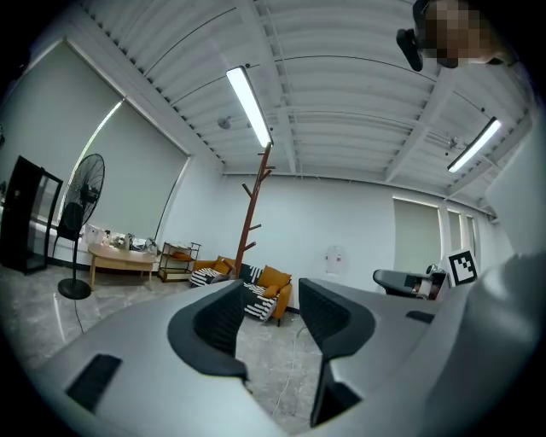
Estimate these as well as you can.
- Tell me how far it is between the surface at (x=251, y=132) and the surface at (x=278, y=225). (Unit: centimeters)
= 179.8
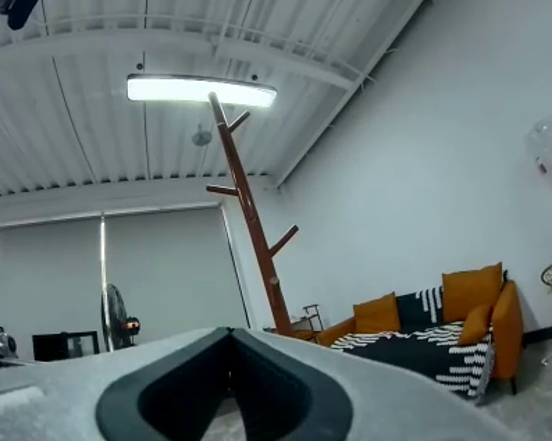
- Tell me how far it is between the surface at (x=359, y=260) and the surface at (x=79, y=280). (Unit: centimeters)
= 334.9
